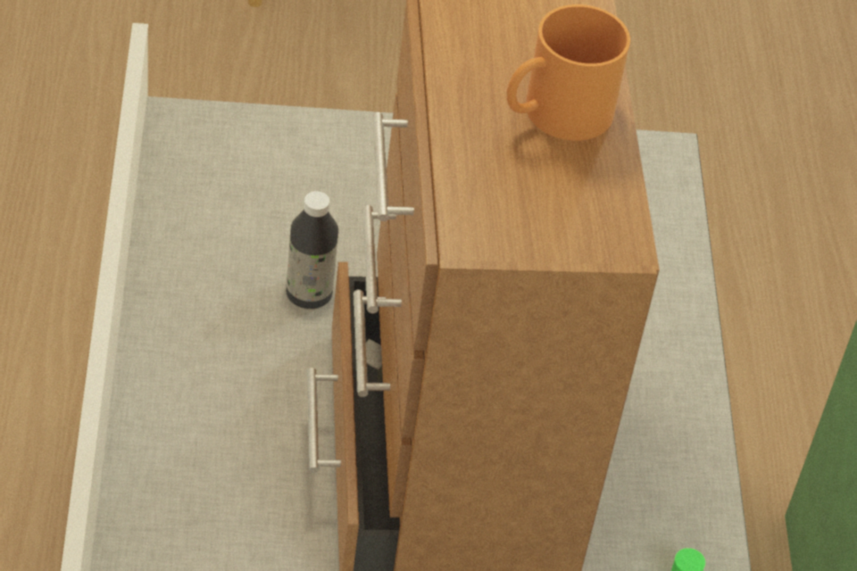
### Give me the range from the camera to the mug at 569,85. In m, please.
2.13 meters.

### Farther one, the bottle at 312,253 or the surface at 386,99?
It would be the surface at 386,99.

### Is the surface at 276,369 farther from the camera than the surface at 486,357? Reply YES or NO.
YES.

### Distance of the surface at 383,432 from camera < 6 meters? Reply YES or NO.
YES.

